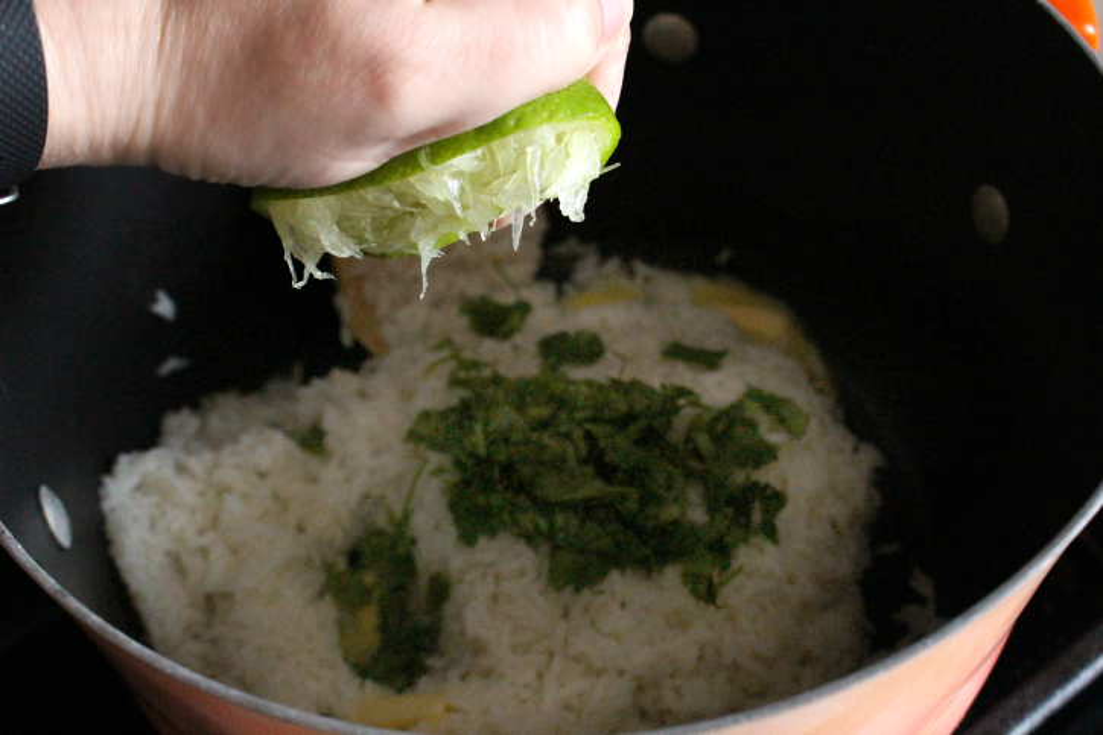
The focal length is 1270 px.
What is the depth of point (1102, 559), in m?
0.259
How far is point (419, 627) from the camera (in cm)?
27.0
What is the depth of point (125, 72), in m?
0.174
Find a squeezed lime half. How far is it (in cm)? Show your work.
Position in the image: (454, 186)
Edge pixels: (283, 244), (618, 128)
Span in the image = sqrt((618 - 283)^2 + (244 - 128)^2) = 355 px
True span ≈ 5.6 cm
Depth = focal length * true span / span in the image = 1270 * 5.6 / 355 = 20.0 cm
